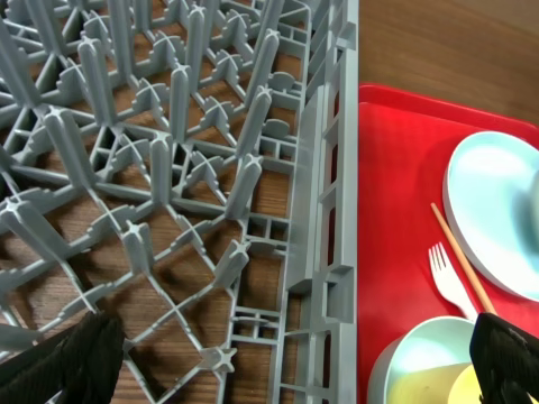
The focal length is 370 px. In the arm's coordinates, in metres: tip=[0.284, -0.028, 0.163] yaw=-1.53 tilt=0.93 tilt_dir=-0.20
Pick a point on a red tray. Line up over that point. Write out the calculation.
Red tray: at (398, 202)
Spot straight below the gripper: (222, 353)
Gap right in the picture ≈ 0.155 m
Gap up in the picture ≈ 0.137 m
Picture right, in the arm's axes = (cos(yaw), sin(yaw)) = (cos(-1.53), sin(-1.53)) = (0.041, -0.999)
Picture up, in the arm's axes = (-sin(yaw), cos(yaw)) = (0.999, 0.041)
Move = gap right · picture right + gap up · picture up = 0.155 · (0.041, -0.999) + 0.137 · (0.999, 0.041) = (0.143, -0.149) m
Target = tip + move = (0.284, -0.028) + (0.143, -0.149) = (0.427, -0.177) m
Length of the move = √(0.143² + (-0.149)²) = 0.207 m
Lined up to begin with (within 0.02 m)? 0.207 ≥ 0.02, so no
